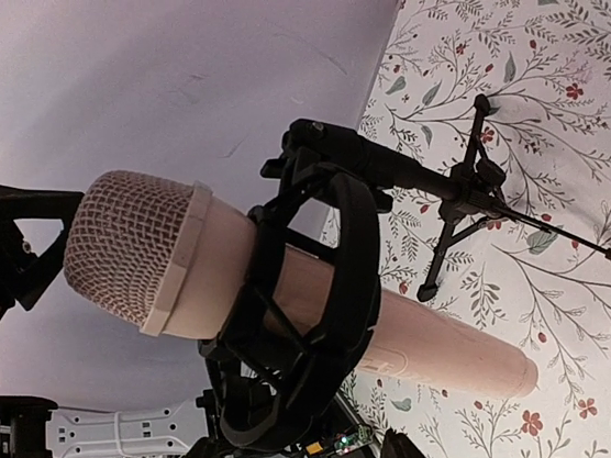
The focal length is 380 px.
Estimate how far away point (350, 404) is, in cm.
40.5
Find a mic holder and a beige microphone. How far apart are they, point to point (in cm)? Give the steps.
Mic holder: at (290, 373), depth ~ 10.4 cm
Beige microphone: at (158, 252), depth ~ 9.1 cm
Offset across the image ~ 4.8 cm
Depth offset = 10.4 - 9.1 = 1.3 cm
Straight-line distance = sqrt(offset across the image**2 + depth offset**2) = sqrt(4.8**2 + 1.3**2) = 5.0 cm
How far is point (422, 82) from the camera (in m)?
0.36
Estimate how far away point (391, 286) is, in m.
0.37
